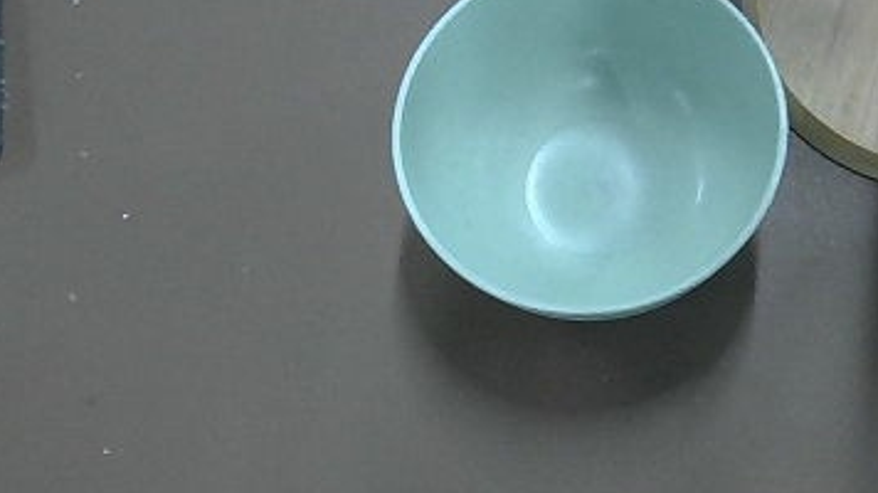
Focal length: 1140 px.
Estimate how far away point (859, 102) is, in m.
0.427
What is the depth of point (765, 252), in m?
0.427
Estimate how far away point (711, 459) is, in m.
0.409
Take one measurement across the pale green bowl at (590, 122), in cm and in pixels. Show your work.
Actual span ≈ 13.1 cm
Opposite edges: (393, 135), (785, 135)
Apparent span = 785 − 393 = 392 px
